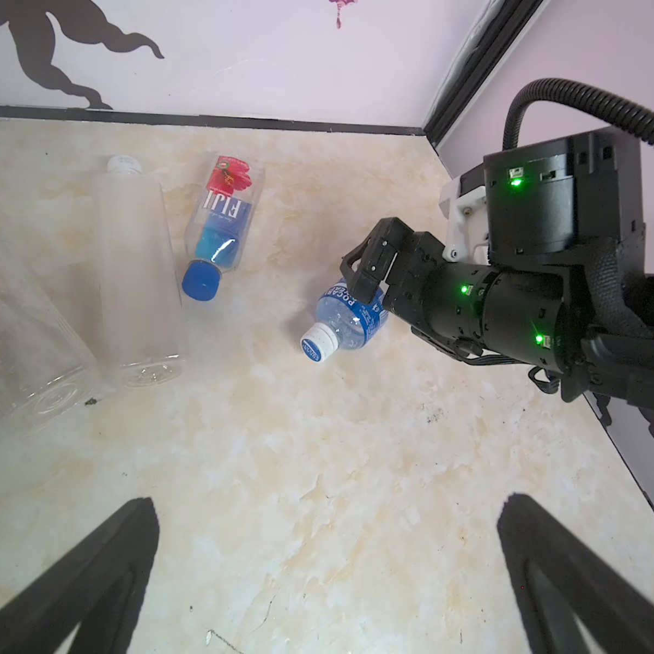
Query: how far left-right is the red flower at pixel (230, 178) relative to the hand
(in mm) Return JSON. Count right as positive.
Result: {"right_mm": -91}
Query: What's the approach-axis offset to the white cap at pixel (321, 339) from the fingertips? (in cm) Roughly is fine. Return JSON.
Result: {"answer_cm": 23}
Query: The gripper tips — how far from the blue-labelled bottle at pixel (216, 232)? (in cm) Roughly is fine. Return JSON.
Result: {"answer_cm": 29}
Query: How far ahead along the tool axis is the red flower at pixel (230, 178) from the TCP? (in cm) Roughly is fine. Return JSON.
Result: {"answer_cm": 33}
